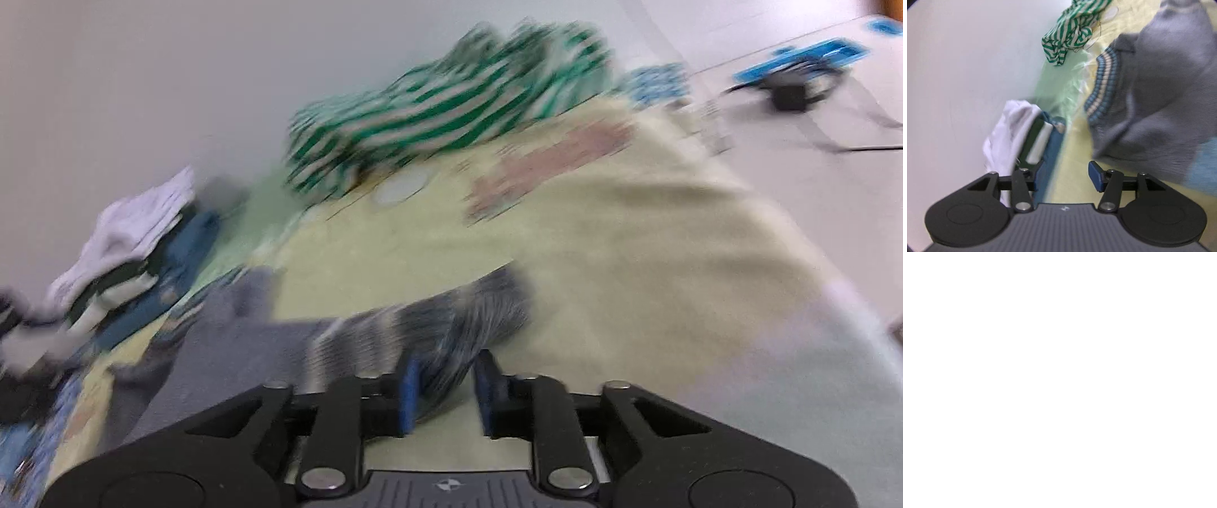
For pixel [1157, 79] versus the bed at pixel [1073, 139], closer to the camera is pixel [1157, 79].
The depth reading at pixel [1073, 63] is 35.7cm.
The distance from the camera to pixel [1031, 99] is 48.5cm.
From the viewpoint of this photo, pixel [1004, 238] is 3.8cm away.
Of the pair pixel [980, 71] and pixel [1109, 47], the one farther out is pixel [980, 71].
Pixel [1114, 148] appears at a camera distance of 18.6cm.
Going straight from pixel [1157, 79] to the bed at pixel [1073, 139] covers 19.2cm.
